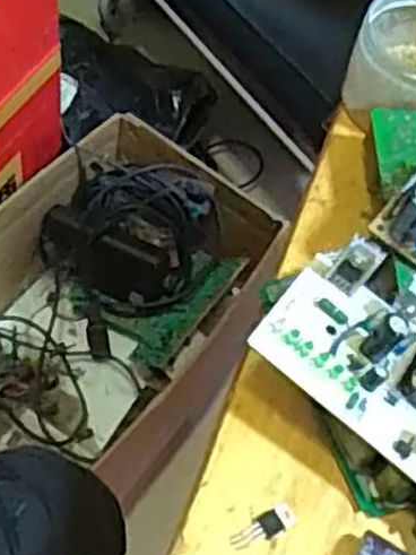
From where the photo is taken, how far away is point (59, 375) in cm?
94.6

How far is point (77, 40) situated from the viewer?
1256mm

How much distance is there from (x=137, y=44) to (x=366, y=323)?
0.903 metres

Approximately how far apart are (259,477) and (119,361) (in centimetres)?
59.3

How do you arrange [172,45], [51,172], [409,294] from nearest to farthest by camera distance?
1. [409,294]
2. [51,172]
3. [172,45]

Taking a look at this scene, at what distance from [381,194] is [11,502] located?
276 mm

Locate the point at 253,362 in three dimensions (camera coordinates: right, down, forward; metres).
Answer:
(0.022, 0.041, 0.436)

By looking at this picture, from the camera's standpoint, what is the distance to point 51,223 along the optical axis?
0.959m

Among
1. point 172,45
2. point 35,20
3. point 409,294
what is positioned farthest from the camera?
point 172,45

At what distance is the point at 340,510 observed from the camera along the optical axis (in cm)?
40.6

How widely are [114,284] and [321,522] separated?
589mm

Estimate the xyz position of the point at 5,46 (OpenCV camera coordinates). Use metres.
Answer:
(-0.201, -0.228, 0.796)

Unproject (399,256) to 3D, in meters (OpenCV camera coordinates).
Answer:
(0.097, -0.012, 0.441)

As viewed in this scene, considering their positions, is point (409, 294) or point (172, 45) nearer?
point (409, 294)

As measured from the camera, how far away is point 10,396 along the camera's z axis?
90.9 cm

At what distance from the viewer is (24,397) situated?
91.3 centimetres

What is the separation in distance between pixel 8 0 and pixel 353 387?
0.543m

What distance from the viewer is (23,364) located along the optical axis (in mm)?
935

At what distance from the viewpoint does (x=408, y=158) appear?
48.4 centimetres

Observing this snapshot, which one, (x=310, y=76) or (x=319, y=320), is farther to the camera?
(x=310, y=76)

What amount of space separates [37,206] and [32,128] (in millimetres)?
96

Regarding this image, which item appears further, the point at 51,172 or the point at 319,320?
the point at 51,172

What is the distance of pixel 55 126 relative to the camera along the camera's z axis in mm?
1025
